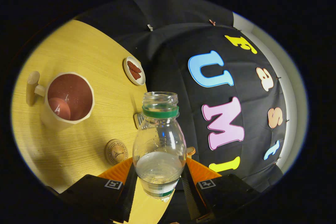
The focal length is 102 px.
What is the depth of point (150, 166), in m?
0.092
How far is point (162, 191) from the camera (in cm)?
10.5
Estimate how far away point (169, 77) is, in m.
0.631
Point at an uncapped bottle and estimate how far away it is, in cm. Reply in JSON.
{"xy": [159, 140], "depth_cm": 9.0}
